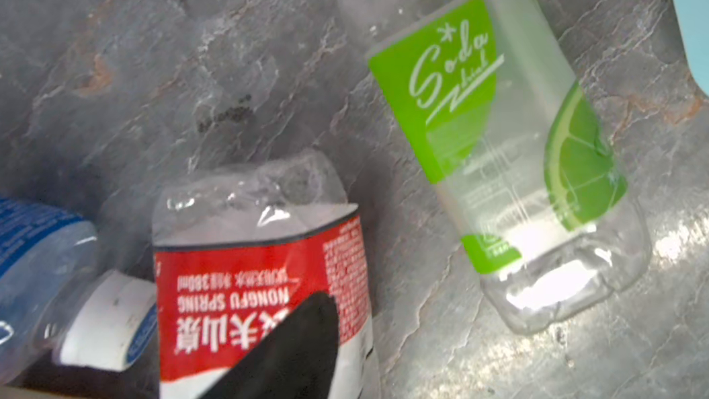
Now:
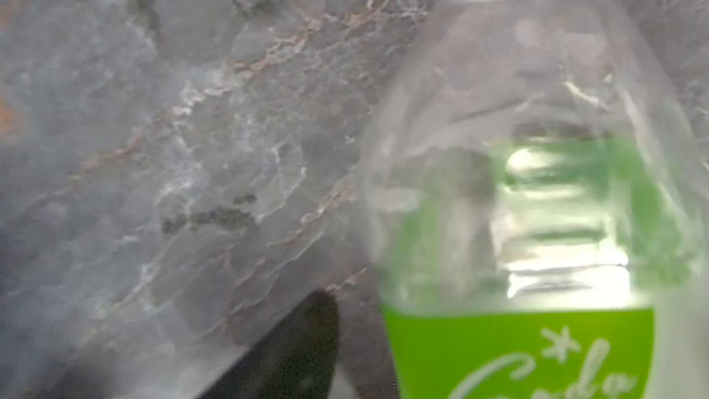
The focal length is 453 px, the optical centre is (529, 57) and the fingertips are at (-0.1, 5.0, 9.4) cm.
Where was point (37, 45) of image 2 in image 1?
[120, 25]
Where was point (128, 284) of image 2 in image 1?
[181, 173]
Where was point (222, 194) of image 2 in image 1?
[230, 98]
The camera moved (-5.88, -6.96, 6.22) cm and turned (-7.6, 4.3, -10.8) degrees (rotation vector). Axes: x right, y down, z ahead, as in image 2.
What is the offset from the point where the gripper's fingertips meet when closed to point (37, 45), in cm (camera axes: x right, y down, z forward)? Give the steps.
Match in image 1: (120, 25)
Lens distortion: small
With the camera's turn undone = (120, 25) rotated by (7.6, -4.3, 10.8) degrees = (60, -130)
Parallax in y = -130 - 45 = -175 px
Pixels from centre = -130 - 57 = -187 px
Depth = (focal length * move down - pixels from centre * move ahead) / parallax = (453 * (-6.96) - (-187) * 6.22) / (-175) = (-3152.88 - (-1163.14)) / (-175) = -1989.74 / (-175) = 11.4 cm
Right of the camera = (x - centre x) * depth / focal length = (37 - 529) * 11.4 / 453 = -12.4 cm
Down from the camera = (y - centre y) * depth / focal length = (45 - 57) * 11.4 / 453 = -0.3 cm
From the fingertips = (right, down, depth) - fingertips = (-12.4, -0.3, 11.4) - (-0.1, 5.0, 9.4) = (-12.3, -5.3, 2.0) cm
Is that point where the fingertips would close? no
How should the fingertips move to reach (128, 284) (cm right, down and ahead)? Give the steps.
Match in image 1: (181, 173)
Lens distortion: small
With the camera's turn undone = (181, 173) rotated by (7.6, -4.3, 10.8) degrees = (119, 43)
Parallax in y = 43 - 284 = -241 px
Pixels from centre = 43 - 57 = -14 px
Depth = (focal length * move down - pixels from centre * move ahead) / parallax = (453 * (-6.96) - (-14) * 6.22) / (-241) = (-3152.88 - (-87.08)) / (-241) = -3065.8 / (-241) = 12.7 cm
Right of the camera ≈ -11.3 cm
Down from the camera ≈ 6.0 cm
From the fingertips = (right, down, depth) - fingertips = (-11.3, 6.0, 12.7) - (-0.1, 5.0, 9.4) = (-11.2, 1.0, 3.3) cm
Is that point where the fingertips would close? no
